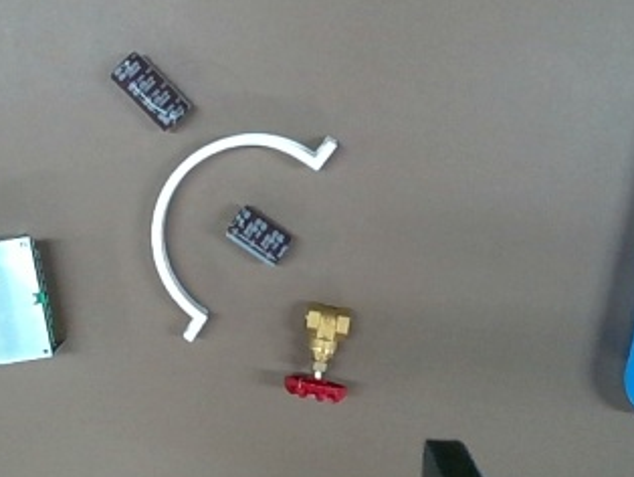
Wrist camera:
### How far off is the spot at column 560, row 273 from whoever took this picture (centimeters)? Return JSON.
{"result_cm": 67.0}

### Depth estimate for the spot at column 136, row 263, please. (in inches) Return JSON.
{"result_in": 25.3}

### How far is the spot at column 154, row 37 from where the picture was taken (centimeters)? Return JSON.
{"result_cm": 61.3}

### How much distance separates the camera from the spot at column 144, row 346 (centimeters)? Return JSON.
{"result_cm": 65.6}

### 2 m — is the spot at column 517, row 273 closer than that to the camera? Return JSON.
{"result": true}

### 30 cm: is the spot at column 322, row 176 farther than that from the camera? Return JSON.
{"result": true}

